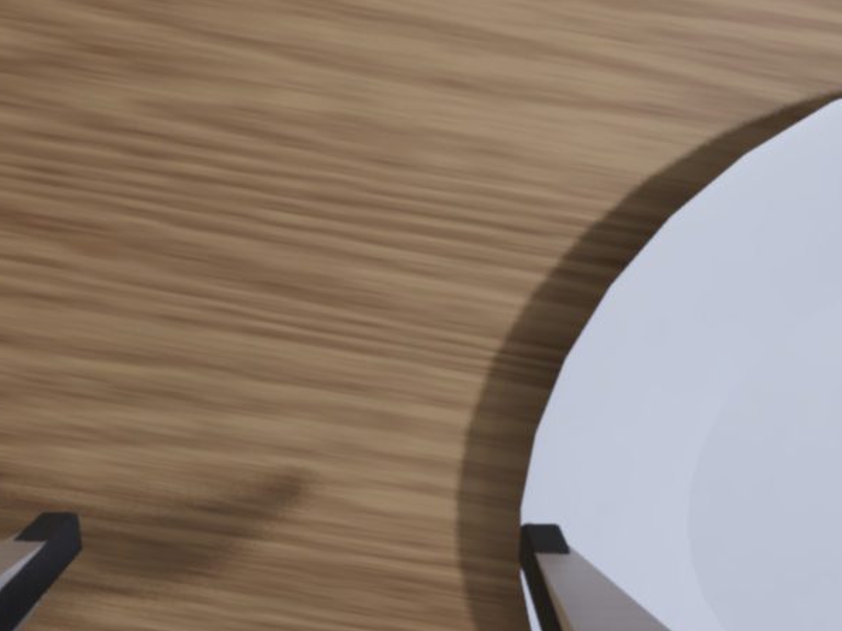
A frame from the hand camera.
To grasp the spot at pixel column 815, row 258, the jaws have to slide right.
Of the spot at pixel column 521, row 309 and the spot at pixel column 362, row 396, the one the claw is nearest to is the spot at pixel column 362, row 396.
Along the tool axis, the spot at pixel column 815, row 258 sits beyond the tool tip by 5.1 cm.
